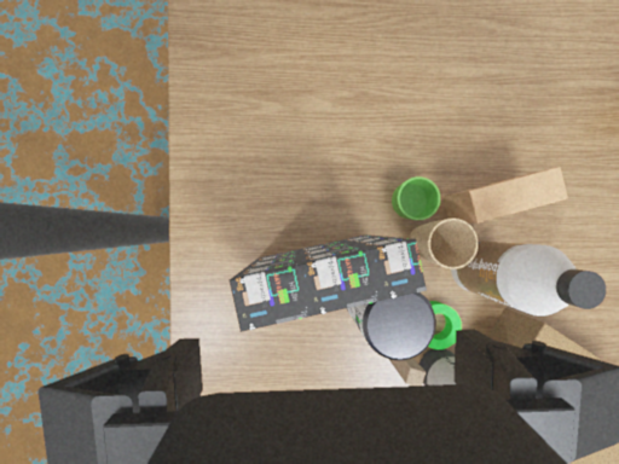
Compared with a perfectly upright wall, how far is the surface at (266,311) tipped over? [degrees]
90 deg
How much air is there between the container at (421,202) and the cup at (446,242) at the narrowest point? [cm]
0.6 cm
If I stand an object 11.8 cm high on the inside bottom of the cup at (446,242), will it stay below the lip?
no
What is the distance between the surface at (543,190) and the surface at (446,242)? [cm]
11.0 cm
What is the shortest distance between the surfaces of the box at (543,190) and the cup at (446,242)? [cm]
1.4 cm
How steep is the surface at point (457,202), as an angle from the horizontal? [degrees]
90 deg
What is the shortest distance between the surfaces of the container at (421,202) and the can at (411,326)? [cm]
7.0 cm
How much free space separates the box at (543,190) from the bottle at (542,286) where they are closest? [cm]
2.8 cm
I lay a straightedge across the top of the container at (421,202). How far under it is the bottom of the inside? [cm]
2.9 cm
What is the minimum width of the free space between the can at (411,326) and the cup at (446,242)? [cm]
3.8 cm
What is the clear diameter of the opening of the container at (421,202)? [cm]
4.5 cm
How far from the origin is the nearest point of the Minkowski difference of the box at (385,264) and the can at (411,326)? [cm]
0.4 cm
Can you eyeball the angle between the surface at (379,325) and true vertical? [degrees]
90 deg
